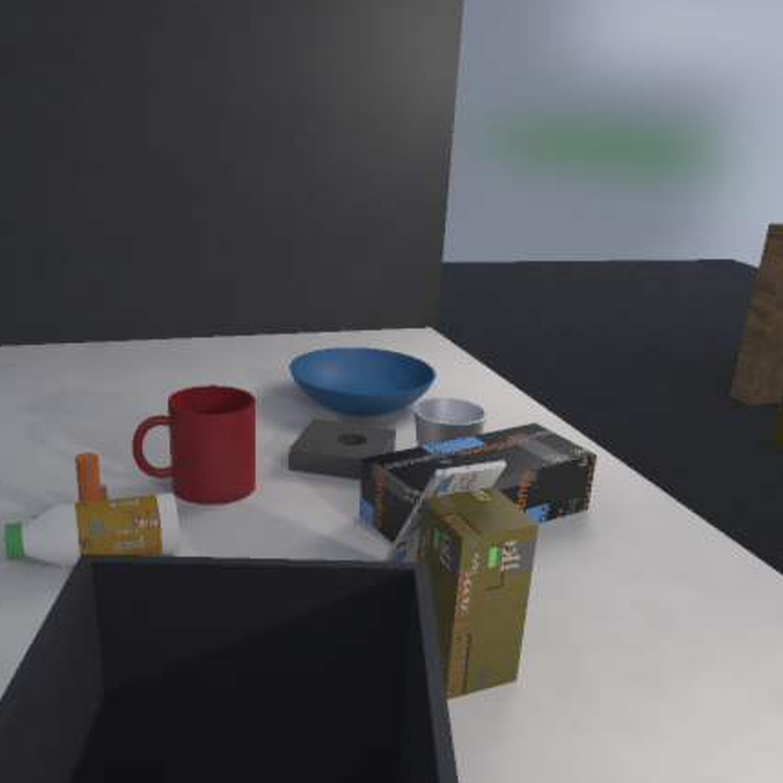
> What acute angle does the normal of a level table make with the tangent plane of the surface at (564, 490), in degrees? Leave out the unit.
0
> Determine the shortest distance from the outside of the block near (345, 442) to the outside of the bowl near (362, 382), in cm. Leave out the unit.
5
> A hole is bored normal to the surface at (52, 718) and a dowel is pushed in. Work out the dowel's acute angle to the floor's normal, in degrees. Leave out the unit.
90
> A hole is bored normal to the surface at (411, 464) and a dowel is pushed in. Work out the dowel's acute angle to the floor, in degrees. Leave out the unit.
90
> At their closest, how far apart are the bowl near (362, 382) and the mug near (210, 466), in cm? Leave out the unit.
16
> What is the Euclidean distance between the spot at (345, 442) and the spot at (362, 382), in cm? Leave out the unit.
23
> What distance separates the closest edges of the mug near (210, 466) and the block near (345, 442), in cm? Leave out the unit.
4
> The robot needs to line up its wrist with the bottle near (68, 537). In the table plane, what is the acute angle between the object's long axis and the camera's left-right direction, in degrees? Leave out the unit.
21
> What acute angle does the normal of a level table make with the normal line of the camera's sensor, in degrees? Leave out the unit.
70
